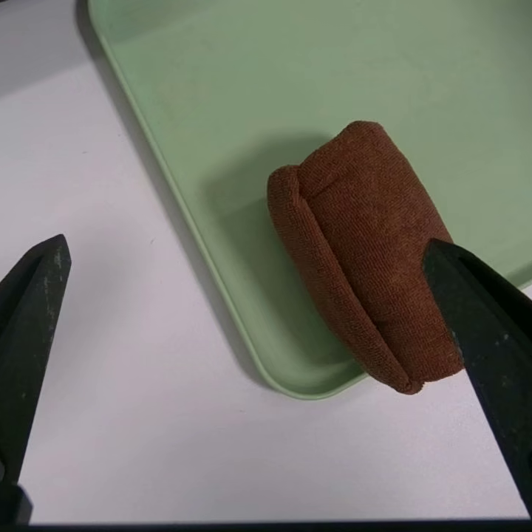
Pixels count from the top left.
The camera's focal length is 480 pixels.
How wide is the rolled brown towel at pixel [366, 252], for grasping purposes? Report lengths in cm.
7.2 cm
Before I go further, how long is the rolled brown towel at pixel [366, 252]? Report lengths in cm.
12.0 cm
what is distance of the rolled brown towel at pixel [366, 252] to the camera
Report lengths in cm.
21.6 cm
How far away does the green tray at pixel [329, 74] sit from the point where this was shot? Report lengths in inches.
11.2 in
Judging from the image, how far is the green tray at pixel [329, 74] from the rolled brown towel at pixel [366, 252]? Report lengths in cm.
13.0 cm
